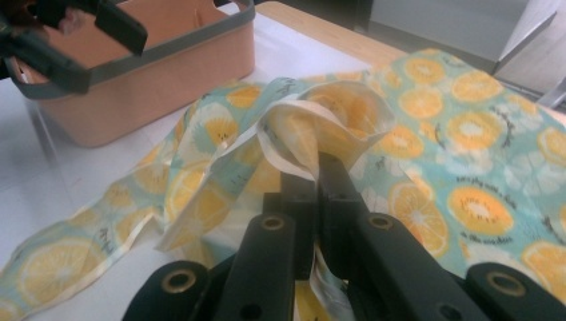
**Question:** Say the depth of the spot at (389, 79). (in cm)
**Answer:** 36.2

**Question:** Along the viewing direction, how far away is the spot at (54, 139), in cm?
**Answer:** 33.8

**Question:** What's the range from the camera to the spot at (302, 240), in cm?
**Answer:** 8.1

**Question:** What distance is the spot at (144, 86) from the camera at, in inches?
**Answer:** 12.3

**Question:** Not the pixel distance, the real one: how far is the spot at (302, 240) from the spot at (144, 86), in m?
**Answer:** 0.298

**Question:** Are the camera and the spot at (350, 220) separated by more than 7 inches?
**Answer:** No

